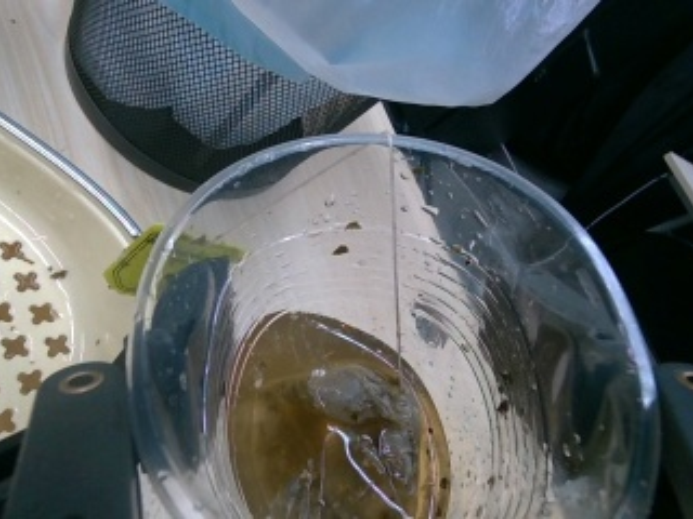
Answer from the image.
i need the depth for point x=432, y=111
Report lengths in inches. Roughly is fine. roughly 67 inches
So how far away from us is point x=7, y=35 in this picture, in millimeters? roughly 280 millimeters
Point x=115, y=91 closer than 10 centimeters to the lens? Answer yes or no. no
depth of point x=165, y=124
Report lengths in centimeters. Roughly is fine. roughly 28 centimeters
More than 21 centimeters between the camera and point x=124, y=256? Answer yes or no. no
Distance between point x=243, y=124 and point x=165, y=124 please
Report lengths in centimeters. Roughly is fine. roughly 5 centimeters
